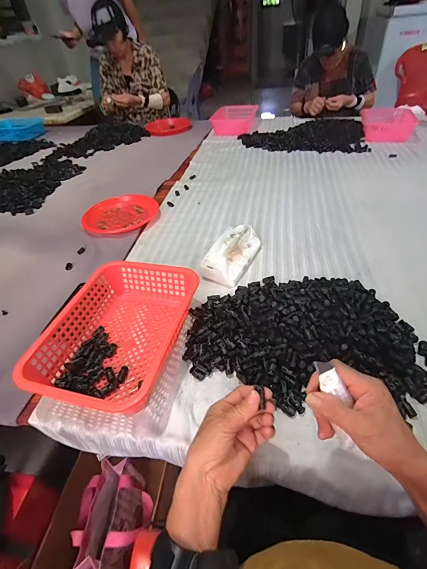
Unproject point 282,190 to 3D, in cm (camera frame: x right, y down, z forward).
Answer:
(21.8, -29.7, 97.6)

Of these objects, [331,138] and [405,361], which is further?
[331,138]

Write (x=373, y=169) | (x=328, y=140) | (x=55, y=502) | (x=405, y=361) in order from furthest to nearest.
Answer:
(x=328, y=140)
(x=373, y=169)
(x=55, y=502)
(x=405, y=361)

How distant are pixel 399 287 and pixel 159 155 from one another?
1073mm

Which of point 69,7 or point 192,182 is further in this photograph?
point 69,7

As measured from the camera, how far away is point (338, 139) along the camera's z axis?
48.34 inches

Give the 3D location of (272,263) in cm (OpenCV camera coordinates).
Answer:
(13.7, -4.9, 72.1)

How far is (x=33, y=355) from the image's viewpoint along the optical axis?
1.595 feet

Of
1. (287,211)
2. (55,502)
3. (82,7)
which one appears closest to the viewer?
(55,502)

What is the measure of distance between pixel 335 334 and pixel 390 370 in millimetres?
96

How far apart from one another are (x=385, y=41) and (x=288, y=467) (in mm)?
2711

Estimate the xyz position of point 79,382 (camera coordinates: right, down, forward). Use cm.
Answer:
(-22.5, 16.4, 51.6)

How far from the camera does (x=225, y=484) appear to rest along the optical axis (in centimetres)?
32.6

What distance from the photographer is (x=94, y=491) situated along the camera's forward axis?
70.9 centimetres

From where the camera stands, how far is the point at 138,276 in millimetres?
641

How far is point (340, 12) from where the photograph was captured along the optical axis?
1.322m

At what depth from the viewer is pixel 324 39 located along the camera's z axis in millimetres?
1411

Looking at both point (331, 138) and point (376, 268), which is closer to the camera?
point (376, 268)

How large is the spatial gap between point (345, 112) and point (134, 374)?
1.698m

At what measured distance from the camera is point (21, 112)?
2277 mm

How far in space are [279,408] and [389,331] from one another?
23.4cm

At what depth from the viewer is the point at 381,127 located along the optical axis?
4.308ft

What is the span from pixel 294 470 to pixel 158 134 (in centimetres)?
154.7
